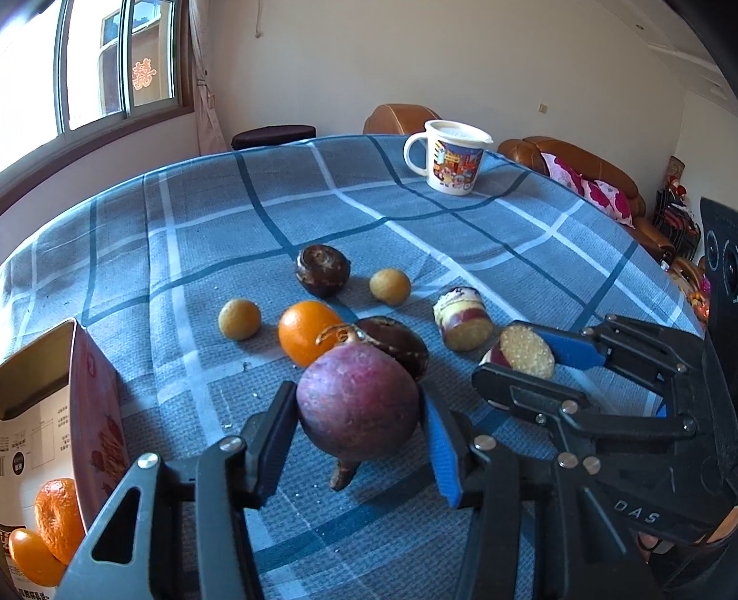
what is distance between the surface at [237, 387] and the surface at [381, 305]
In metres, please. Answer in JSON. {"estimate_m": 0.112}
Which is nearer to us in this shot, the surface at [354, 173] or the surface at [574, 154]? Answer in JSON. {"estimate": "surface at [354, 173]"}
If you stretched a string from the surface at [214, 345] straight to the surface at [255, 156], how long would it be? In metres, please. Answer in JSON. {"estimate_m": 0.280}
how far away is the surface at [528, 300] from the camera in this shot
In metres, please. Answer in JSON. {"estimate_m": 0.227}
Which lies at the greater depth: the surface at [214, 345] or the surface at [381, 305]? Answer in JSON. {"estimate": "surface at [381, 305]"}
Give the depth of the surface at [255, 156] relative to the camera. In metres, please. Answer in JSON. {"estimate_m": 0.330}
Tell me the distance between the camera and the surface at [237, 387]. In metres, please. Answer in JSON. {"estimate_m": 0.144}
